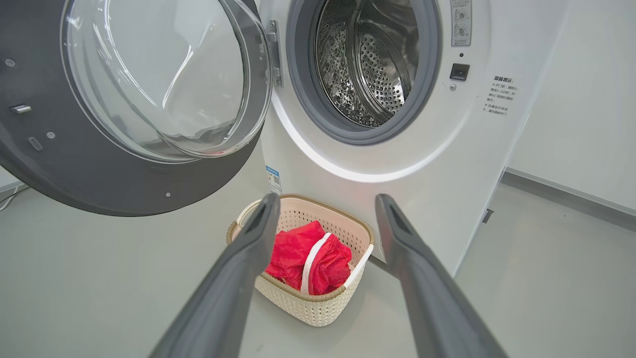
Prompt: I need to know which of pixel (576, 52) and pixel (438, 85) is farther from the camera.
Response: Pixel (576, 52)

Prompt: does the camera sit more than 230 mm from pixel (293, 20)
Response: Yes

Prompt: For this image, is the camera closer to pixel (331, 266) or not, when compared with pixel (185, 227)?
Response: Yes

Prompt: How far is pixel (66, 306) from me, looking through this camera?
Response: ~513 mm

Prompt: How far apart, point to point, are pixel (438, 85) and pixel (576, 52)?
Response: ~581 mm

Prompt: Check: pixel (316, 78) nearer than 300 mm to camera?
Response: No

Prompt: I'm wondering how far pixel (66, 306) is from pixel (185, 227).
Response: ~305 mm

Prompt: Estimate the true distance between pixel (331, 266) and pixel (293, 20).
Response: ~468 mm

